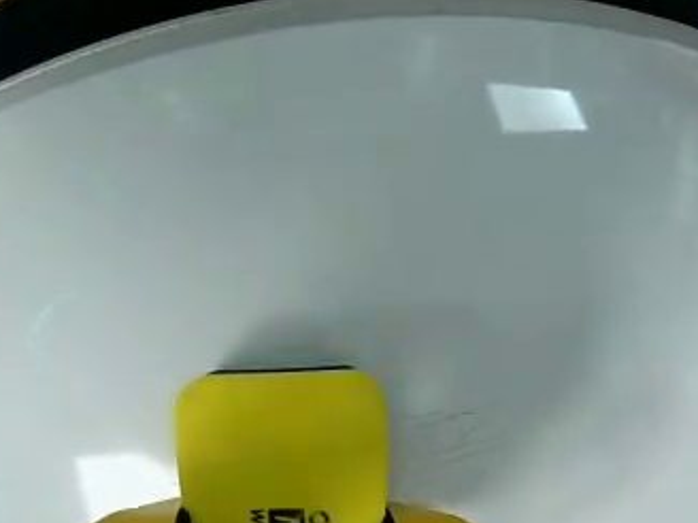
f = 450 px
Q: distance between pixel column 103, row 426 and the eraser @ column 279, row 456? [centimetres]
Estimated: 6.7 centimetres.

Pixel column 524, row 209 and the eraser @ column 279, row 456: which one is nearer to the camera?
That's the eraser @ column 279, row 456.

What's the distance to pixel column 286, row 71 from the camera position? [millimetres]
139 millimetres, roughly.

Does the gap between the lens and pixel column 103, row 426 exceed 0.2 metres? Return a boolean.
False

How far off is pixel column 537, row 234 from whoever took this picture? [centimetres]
I'd say 13.6 centimetres.

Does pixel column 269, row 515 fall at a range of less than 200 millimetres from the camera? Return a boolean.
True

